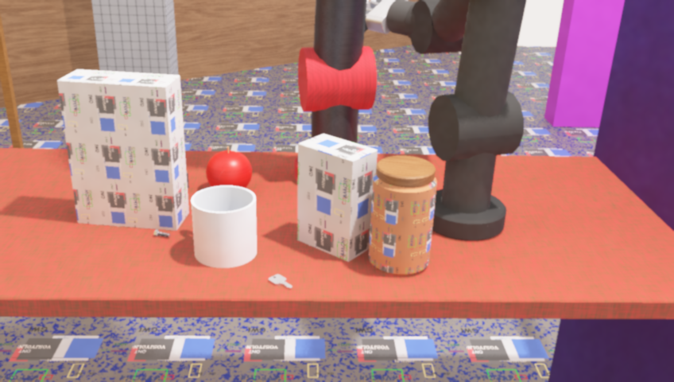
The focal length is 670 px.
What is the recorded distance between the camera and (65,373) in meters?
1.71

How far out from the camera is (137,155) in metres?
0.99

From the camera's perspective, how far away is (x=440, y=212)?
104.9 cm

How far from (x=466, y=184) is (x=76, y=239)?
1.943 ft

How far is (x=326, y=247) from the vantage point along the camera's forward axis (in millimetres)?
990

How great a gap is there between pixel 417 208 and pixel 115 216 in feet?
1.55

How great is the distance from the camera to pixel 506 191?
47.81 inches

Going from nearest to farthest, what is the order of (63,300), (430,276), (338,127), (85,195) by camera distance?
(63,300), (430,276), (85,195), (338,127)

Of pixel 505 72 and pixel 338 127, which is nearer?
pixel 505 72

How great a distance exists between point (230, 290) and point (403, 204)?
256 millimetres

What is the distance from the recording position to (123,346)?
1.82 meters

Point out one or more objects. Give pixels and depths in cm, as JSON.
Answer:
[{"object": "box", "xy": [125, 148], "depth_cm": 99.1}, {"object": "key", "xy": [279, 281], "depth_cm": 91.1}, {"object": "mug", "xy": [224, 229], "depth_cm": 92.1}, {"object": "jar", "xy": [402, 215], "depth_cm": 89.6}]

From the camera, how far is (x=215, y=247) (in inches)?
36.71

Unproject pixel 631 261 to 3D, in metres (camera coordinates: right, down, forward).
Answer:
(0.435, 0.104, 0.997)

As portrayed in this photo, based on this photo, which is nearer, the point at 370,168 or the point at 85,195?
the point at 370,168

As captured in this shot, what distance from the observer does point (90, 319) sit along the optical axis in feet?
6.31

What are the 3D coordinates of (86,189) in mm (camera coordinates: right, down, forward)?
(-382, -2, 1027)

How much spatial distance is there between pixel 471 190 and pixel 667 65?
0.41 metres
